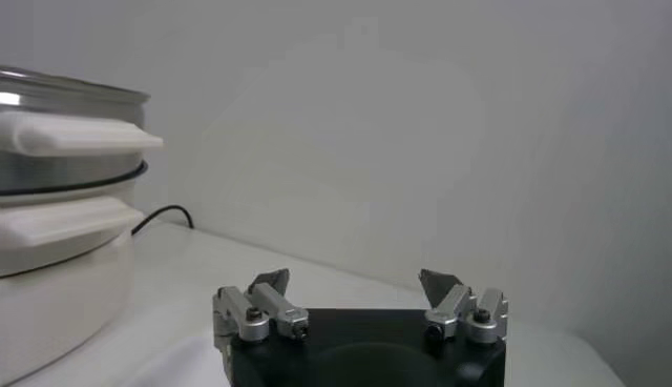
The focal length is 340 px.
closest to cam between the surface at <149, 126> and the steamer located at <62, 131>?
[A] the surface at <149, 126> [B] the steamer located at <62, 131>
[B]
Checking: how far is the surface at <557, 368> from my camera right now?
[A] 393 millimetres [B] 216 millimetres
[A]
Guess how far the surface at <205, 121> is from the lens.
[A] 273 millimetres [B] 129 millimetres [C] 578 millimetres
[C]
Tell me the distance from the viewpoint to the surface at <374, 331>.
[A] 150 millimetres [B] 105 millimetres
[A]
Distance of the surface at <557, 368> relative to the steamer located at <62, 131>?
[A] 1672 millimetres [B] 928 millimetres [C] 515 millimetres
[C]
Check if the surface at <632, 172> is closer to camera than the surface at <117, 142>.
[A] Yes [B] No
[B]
